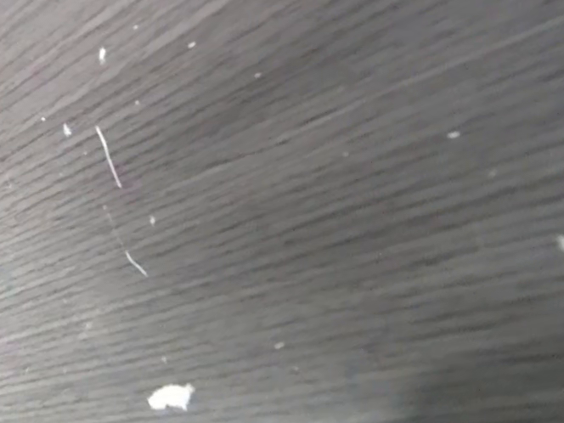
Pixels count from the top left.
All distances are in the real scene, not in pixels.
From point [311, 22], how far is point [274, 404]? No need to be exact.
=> Roughly 7 cm.
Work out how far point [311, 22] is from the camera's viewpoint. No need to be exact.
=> Roughly 12 cm.
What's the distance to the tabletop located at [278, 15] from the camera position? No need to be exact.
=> Roughly 12 cm.
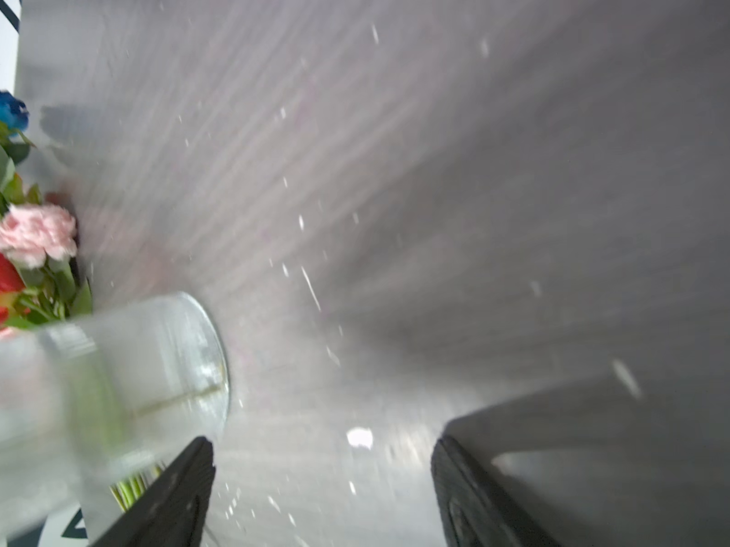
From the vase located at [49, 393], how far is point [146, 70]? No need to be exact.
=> Roughly 18 cm.
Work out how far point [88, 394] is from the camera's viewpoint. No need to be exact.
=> Roughly 12 cm.
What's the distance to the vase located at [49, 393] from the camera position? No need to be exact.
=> Roughly 11 cm.
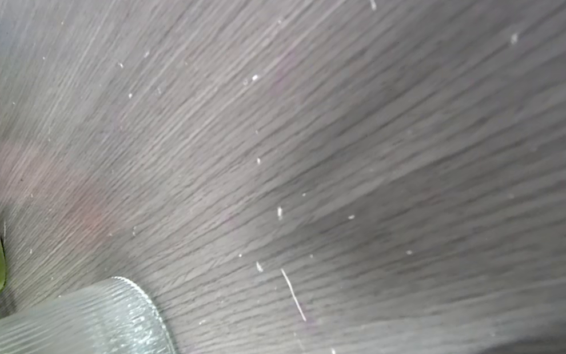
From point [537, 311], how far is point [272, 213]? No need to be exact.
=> Roughly 7 cm.
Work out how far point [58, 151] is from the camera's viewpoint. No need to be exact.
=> Roughly 23 cm.
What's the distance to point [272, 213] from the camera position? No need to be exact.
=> Roughly 12 cm.
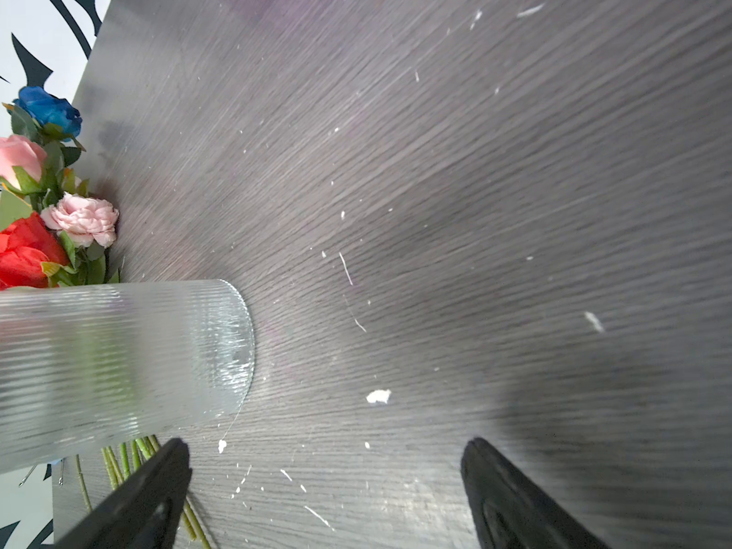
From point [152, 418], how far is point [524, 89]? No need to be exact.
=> Roughly 21 cm.
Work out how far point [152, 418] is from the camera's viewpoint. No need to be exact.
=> Roughly 14 cm.
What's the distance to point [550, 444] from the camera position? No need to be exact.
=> Roughly 10 cm.
